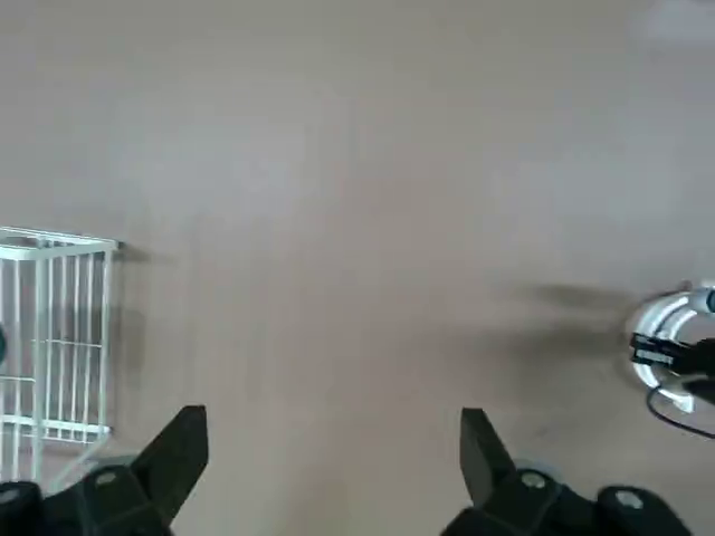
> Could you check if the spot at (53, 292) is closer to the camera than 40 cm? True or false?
false
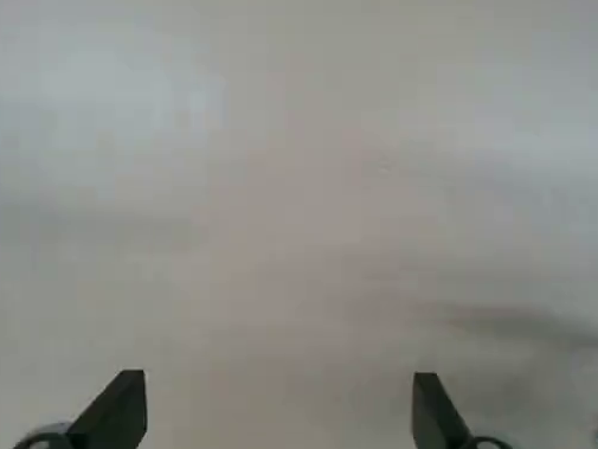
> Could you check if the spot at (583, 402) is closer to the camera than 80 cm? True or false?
true
